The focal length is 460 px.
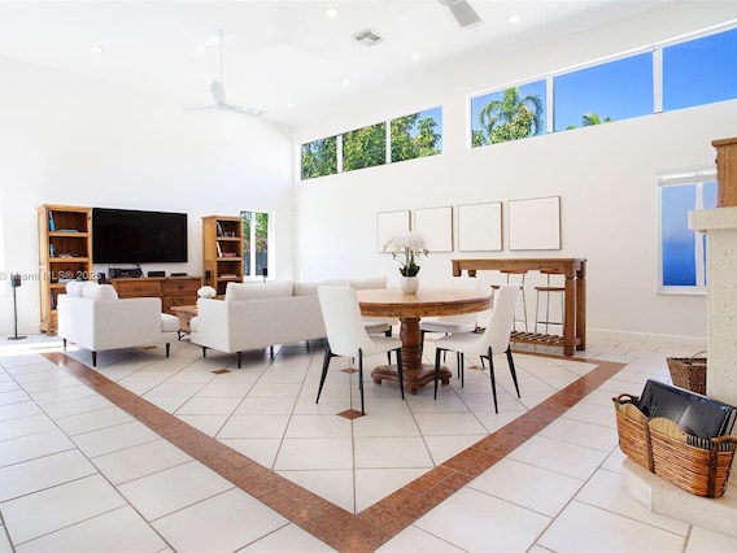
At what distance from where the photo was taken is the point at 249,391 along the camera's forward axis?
367 cm

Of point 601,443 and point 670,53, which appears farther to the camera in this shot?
point 670,53

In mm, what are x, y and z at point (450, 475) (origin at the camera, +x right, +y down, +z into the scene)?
(394, 958, 2235)

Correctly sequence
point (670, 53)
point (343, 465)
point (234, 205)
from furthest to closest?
point (234, 205) > point (670, 53) > point (343, 465)

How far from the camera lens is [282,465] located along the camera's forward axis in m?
2.34

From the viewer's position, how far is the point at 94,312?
14.7ft

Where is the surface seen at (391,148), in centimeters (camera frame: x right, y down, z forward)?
(41, -234, 844)

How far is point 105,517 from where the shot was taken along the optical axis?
1844mm

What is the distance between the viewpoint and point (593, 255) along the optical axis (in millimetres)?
6199

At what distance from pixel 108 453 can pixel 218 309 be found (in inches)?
83.0

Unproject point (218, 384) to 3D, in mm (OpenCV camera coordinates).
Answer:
(-1277, 921, 3868)

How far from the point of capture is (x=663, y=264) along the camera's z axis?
5.78 meters

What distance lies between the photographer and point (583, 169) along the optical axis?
6253 millimetres

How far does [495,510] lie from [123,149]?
7.87 m

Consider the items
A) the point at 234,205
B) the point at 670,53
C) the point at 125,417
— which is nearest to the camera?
the point at 125,417

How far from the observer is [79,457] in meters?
2.41

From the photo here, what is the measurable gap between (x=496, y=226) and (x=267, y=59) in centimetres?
423

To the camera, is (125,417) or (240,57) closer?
(125,417)

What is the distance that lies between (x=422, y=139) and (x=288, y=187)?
338 cm

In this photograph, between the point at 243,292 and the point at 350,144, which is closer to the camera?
the point at 243,292

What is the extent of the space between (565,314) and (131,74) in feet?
23.6

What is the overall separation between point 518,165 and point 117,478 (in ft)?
20.6

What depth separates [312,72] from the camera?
7360mm
